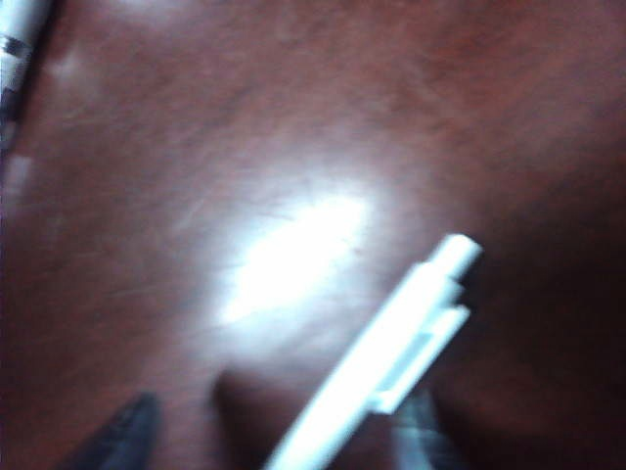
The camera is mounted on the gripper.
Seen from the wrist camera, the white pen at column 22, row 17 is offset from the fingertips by 7.9cm left.
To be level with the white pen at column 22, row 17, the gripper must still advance 8.0cm.
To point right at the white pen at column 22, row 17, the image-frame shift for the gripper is up.
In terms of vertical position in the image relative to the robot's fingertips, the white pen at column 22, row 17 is further up.
